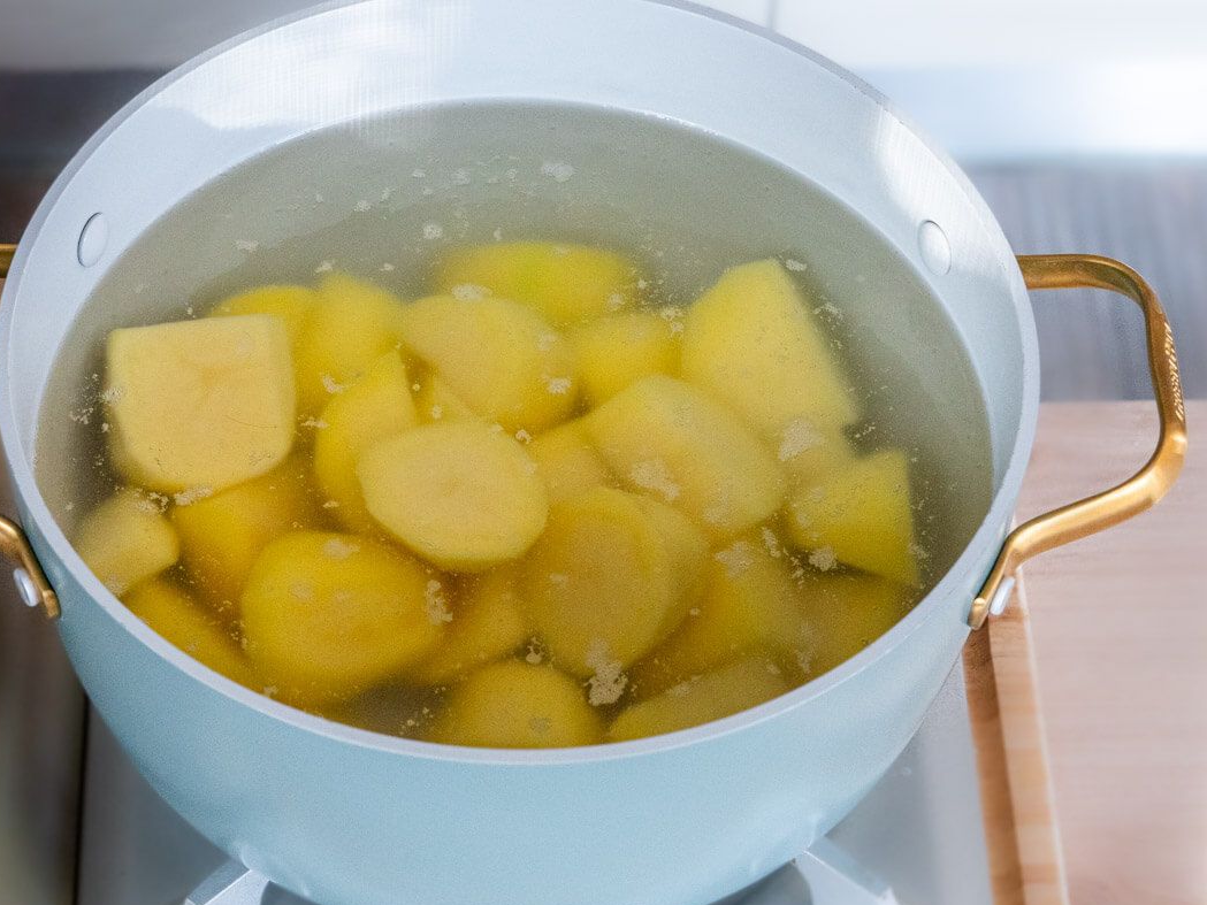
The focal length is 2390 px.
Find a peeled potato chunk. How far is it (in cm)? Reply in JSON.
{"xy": [336, 615], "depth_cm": 58.0}
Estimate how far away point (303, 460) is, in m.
0.620
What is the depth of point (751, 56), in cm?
66.0
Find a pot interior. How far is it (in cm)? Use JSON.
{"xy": [547, 198], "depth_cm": 69.4}
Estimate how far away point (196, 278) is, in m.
0.665
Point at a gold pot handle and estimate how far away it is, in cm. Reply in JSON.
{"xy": [1146, 473], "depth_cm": 56.7}
